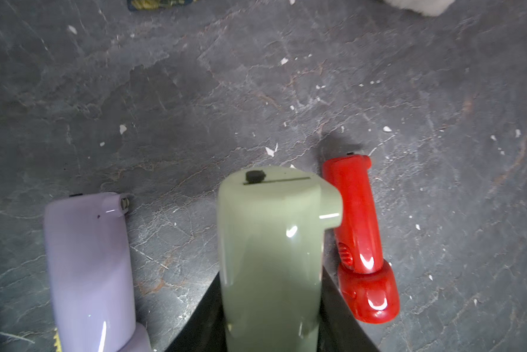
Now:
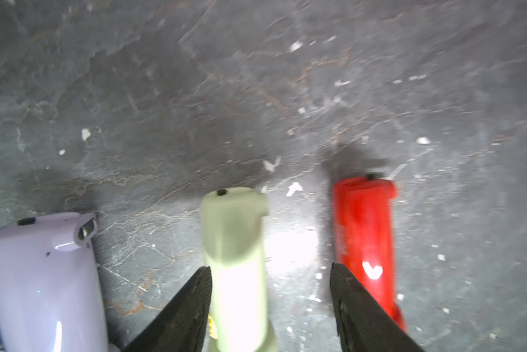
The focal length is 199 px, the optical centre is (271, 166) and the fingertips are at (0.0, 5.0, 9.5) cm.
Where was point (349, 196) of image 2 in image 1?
[336, 166]
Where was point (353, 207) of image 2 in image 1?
[339, 177]
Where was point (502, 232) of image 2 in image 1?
[462, 203]
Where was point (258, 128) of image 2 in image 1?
[259, 122]
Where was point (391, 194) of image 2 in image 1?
[367, 165]
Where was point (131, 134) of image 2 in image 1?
[160, 128]
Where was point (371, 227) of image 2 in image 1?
[355, 192]
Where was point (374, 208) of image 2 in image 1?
[355, 177]
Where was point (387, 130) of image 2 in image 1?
[358, 121]
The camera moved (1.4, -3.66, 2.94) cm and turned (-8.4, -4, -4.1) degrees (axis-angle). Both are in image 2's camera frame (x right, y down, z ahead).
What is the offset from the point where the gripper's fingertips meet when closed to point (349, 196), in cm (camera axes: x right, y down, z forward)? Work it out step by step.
In image 1: (336, 166)
Lens distortion: small
Corrected for the turn = (336, 166) rotated by (8.4, 4, 4.1) degrees = (353, 142)
Disparity in y = 142 - 196 = -54 px
Pixels from centre = 142 - 166 = -24 px
Depth = (focal length × move down - pixels from centre × move ahead) / disparity = (199 × (-3.66) - (-24) × 2.94) / (-54) = (-728.34 - (-70.56)) / (-54) = -657.78 / (-54) = 12.2 cm
Right of the camera = (x - centre x) × depth / focal length = (349 - 271) × 12.2 / 199 = 4.8 cm
Down from the camera = (y - centre y) × depth / focal length = (196 - 166) × 12.2 / 199 = 1.8 cm
Offset = (right, down, depth) - fingertips = (4.8, 1.8, 12.2) - (0.0, 5.0, 9.5) = (4.8, -3.2, 2.7) cm
Between the fingers? no
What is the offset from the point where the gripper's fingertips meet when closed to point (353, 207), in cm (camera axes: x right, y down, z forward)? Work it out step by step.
In image 1: (339, 177)
Lens distortion: small
Corrected for the turn = (339, 177) rotated by (8.4, 4, 4.1) degrees = (355, 153)
Disparity in y = 153 - 207 = -54 px
Pixels from centre = 153 - 166 = -13 px
Depth = (focal length × move down - pixels from centre × move ahead) / disparity = (199 × (-3.66) - (-13) × 2.94) / (-54) = (-728.34 - (-38.22)) / (-54) = -690.12 / (-54) = 12.8 cm
Right of the camera = (x - centre x) × depth / focal length = (353 - 271) × 12.8 / 199 = 5.3 cm
Down from the camera = (y - centre y) × depth / focal length = (207 - 166) × 12.8 / 199 = 2.6 cm
Offset = (right, down, depth) - fingertips = (5.3, 2.6, 12.8) - (0.0, 5.0, 9.5) = (5.3, -2.4, 3.3) cm
Between the fingers? no
